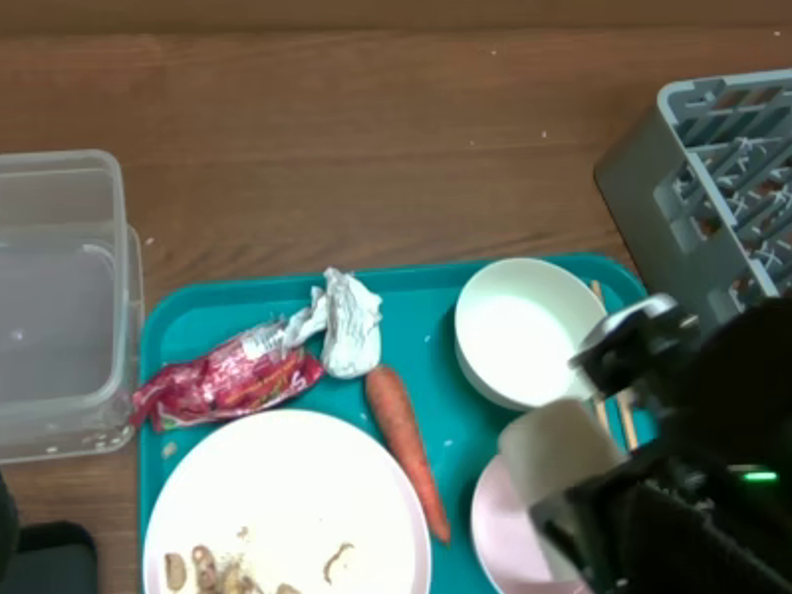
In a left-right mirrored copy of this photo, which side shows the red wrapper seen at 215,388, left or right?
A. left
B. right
B
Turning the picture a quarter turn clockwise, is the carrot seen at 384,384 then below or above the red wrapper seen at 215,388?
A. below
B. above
A
